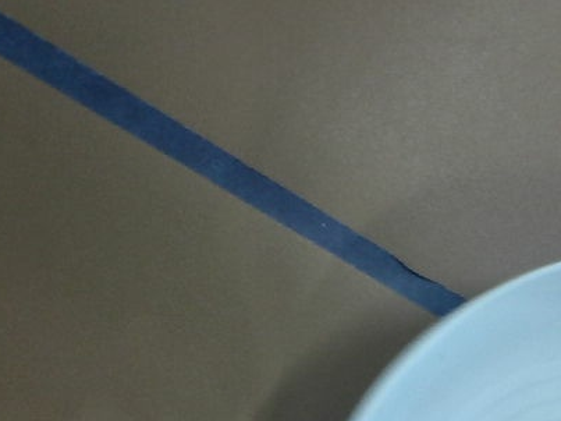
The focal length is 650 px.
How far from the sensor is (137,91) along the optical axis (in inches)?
7.25

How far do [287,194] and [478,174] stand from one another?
6.8 cm

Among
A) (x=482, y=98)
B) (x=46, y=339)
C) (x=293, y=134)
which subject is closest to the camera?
(x=46, y=339)

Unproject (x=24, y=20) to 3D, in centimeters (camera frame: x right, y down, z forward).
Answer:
(-6.8, -5.0, 17.7)

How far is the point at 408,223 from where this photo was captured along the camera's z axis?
0.679ft

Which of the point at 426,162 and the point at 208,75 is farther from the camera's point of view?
the point at 426,162

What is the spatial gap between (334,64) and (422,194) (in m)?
0.050

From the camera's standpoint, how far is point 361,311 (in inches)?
7.87

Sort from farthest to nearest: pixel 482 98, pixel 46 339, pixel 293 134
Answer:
pixel 482 98 → pixel 293 134 → pixel 46 339

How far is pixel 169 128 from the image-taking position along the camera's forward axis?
18.6 cm

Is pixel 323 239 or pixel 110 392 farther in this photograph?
pixel 323 239

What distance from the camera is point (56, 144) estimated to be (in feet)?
0.580

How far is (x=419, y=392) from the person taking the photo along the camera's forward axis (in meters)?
0.192

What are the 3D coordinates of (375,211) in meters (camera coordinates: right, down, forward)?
(0.030, 0.000, 0.204)

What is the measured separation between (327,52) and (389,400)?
0.351 ft

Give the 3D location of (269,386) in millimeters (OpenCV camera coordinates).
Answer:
(-3, 52, 190)

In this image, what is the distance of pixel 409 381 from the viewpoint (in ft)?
0.617

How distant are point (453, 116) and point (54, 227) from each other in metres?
0.129

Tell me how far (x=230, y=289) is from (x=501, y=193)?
0.099 meters

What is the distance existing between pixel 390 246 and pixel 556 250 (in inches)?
2.55

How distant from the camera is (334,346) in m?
0.196

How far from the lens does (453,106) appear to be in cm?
21.5

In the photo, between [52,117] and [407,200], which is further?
[407,200]
